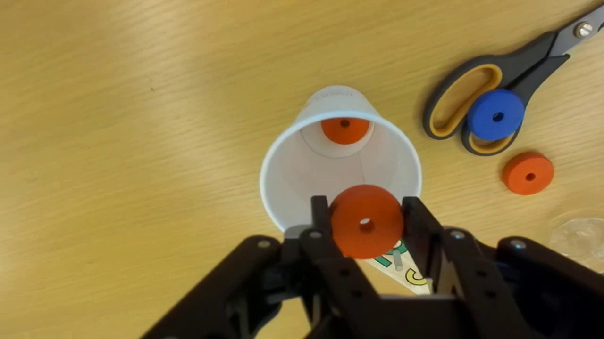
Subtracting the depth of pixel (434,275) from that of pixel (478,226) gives 8 inches.
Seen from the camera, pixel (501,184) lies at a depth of 12 inches.
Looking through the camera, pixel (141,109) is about 12 inches away.
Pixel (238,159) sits 12 inches from the camera.
